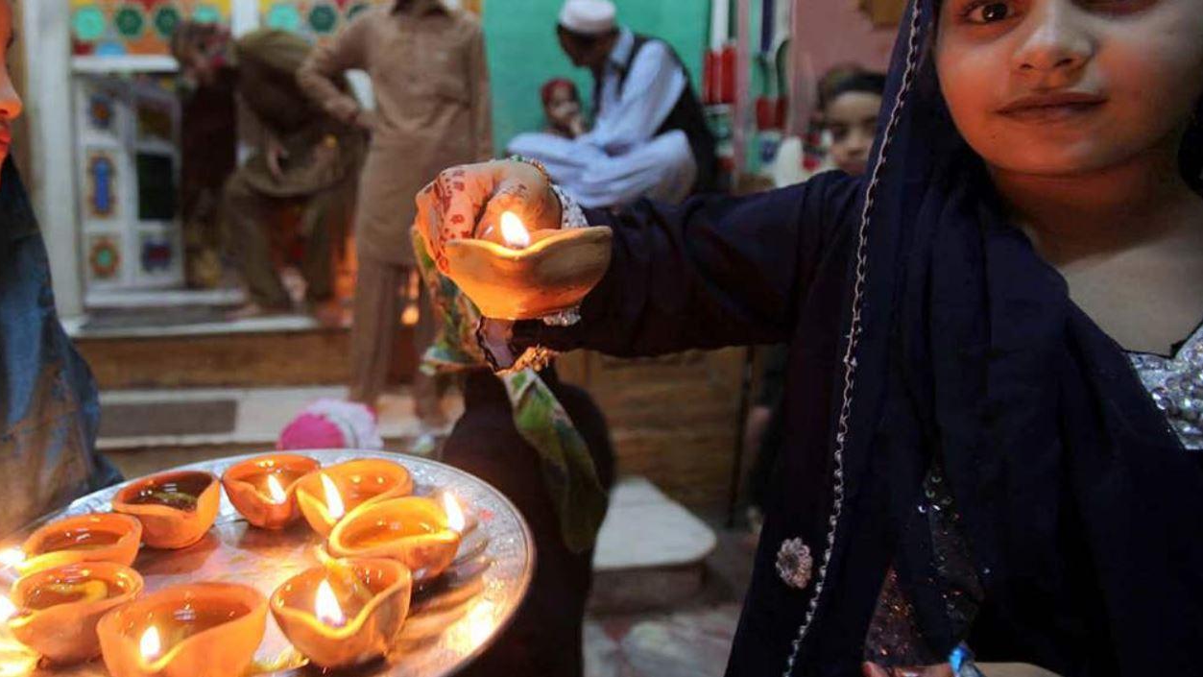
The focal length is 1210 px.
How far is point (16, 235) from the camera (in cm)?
77.2
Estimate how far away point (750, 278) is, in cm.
67.9
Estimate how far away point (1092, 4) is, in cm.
54.2
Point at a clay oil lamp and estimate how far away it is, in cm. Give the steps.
Position in the image: (529, 268)
Endpoints: (451, 275), (611, 259)
Span in the image = sqrt((611 - 451)^2 + (275 - 259)^2) = 161 px
Physical span ≈ 8.0 cm
Distance from the camera = focal length * physical span / span in the image = 1210 * 8.0 / 161 = 60.1 cm
